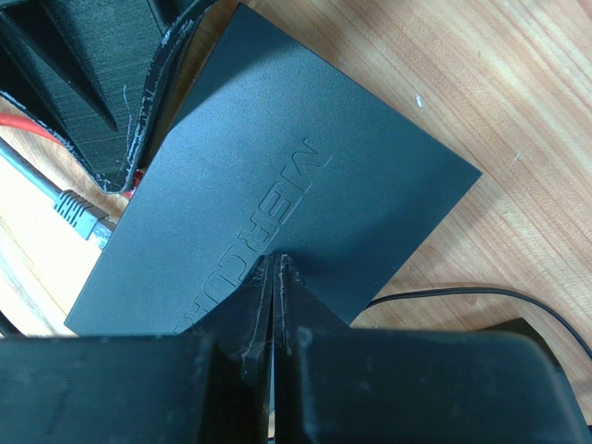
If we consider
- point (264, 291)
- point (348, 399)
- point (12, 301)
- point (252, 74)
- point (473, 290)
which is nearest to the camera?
point (348, 399)

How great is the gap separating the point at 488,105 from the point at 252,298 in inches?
4.53

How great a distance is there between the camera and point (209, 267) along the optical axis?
0.518 ft

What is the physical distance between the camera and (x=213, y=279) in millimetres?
159

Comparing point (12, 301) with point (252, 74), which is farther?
point (12, 301)

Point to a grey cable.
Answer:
(74, 211)

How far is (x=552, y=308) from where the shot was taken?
16.5cm

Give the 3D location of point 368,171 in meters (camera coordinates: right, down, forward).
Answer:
(0.025, -0.018, 0.140)

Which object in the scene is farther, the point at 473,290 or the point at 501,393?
the point at 473,290

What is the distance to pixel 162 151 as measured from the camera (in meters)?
0.149

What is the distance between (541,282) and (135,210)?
0.165 metres

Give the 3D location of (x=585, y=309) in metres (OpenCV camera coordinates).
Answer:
(0.115, 0.035, 0.163)

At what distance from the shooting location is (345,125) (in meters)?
0.137

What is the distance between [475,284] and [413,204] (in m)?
0.054

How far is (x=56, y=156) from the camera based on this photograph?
186mm

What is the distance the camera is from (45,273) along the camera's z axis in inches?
8.00

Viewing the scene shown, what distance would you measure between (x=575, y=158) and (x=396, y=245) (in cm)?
7.4

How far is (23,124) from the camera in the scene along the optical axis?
0.182 meters
